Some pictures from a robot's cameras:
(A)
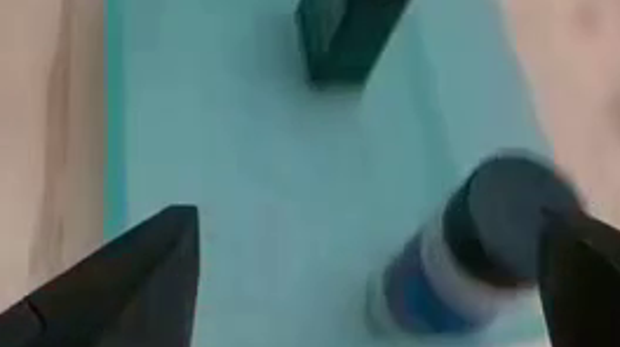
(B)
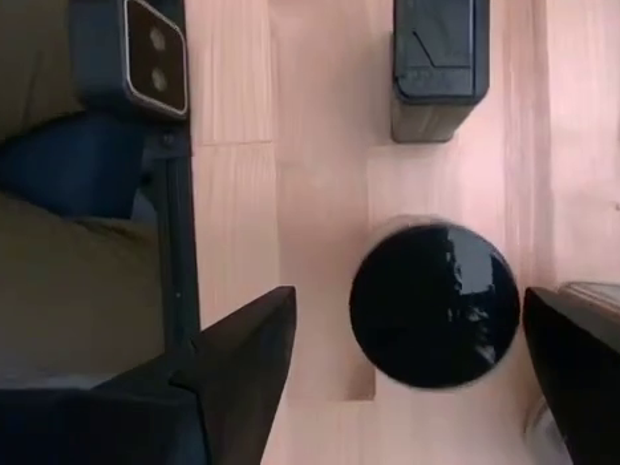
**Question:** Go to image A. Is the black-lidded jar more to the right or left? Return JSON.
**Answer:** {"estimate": "right"}

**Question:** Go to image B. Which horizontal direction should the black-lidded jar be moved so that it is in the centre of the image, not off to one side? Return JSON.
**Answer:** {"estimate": "left"}

